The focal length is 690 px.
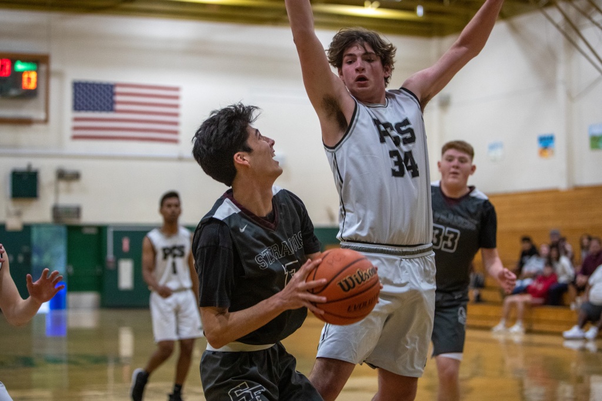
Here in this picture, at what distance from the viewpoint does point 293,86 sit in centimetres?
2192

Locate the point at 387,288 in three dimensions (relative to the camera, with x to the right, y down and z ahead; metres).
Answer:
(0.43, 0.44, 3.45)

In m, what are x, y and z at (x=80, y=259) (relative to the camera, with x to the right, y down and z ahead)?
(-6.50, 1.72, 20.33)

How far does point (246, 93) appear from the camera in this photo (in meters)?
21.5

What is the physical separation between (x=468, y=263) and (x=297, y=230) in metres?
2.37

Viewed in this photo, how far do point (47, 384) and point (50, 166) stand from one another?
1339cm

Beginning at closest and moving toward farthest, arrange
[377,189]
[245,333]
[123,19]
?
[245,333]
[377,189]
[123,19]

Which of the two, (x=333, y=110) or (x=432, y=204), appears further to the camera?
(x=432, y=204)

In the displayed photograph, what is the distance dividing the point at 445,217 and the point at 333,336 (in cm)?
202

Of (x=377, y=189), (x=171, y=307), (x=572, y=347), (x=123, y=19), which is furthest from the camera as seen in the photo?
(x=123, y=19)

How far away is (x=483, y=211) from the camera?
5.20 meters

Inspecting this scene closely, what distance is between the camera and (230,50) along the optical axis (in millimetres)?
21469

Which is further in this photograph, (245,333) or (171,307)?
(171,307)

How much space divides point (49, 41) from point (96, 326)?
9326 millimetres

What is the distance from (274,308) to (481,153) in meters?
19.1

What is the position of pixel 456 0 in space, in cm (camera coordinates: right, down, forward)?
(455, -585, 2019)

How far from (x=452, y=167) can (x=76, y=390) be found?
4.74m

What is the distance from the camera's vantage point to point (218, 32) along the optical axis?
2136cm

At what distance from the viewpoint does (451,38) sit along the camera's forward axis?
22.2 metres

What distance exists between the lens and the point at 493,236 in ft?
16.9

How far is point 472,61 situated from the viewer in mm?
21094

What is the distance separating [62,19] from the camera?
20.2m

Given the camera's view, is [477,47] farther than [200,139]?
Yes
